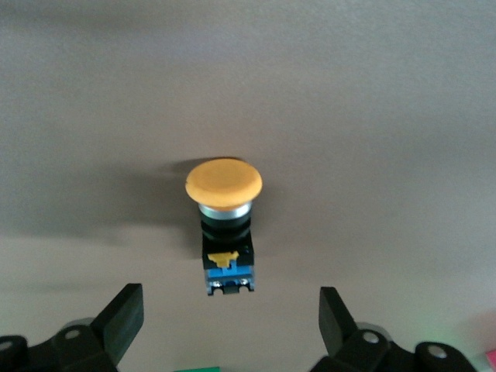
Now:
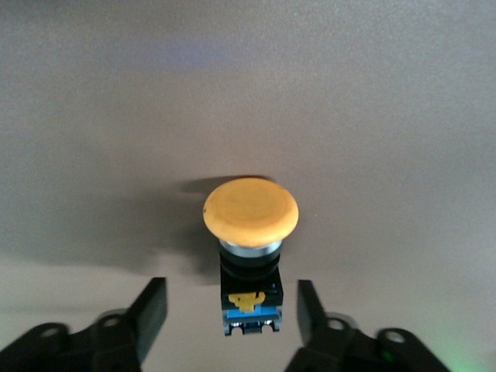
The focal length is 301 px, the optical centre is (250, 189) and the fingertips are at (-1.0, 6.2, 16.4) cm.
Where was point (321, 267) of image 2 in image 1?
[292, 240]
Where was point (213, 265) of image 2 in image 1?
[195, 238]
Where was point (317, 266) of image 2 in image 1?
[288, 238]
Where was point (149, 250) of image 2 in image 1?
[130, 223]
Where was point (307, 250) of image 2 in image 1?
[278, 224]
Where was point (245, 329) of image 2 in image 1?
[225, 289]
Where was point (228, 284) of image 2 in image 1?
[208, 246]
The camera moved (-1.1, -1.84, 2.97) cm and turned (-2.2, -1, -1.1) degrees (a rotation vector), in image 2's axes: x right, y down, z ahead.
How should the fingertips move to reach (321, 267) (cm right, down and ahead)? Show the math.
In image 1: (292, 240)
Lens distortion: small
Without the rotation = (292, 240) rotated by (2.2, 1, 1.1) degrees = (296, 229)
Parallax in y = 229 - 267 = -38 px
Pixels from centre = 229 - 189 = 40 px
Depth = (focal length * move down - pixels from centre * move ahead) / parallax = (301 * (-1.84) - 40 * 2.97) / (-38) = (-553.84 - 118.8) / (-38) = -672.64 / (-38) = 17.7 cm
Right of the camera = (x - centre x) * depth / focal length = (321 - 250) * 17.7 / 301 = 4.2 cm
Down from the camera = (y - centre y) * depth / focal length = (267 - 189) * 17.7 / 301 = 4.6 cm
Offset = (right, down, depth) - fingertips = (4.2, 4.6, 17.7) - (-1.0, 6.2, 16.4) = (5.2, -1.6, 1.3) cm
Between the fingers? no
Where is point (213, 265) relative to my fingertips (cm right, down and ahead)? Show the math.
In image 1: (195, 238)
Lens distortion: small
Without the rotation = (195, 238) rotated by (2.2, 1, 1.1) degrees = (200, 225)
Parallax in y = 225 - 265 = -40 px
Pixels from centre = 225 - 189 = 36 px
Depth = (focal length * move down - pixels from centre * move ahead) / parallax = (301 * (-1.84) - 36 * 2.97) / (-40) = (-553.84 - 106.92) / (-40) = -660.76 / (-40) = 16.5 cm
Right of the camera = (x - centre x) * depth / focal length = (213 - 250) * 16.5 / 301 = -2.0 cm
Down from the camera = (y - centre y) * depth / focal length = (265 - 189) * 16.5 / 301 = 4.2 cm
Offset = (right, down, depth) - fingertips = (-2.0, 4.2, 16.5) - (-1.0, 6.2, 16.4) = (-1.0, -2.0, 0.1) cm
Between the fingers? no
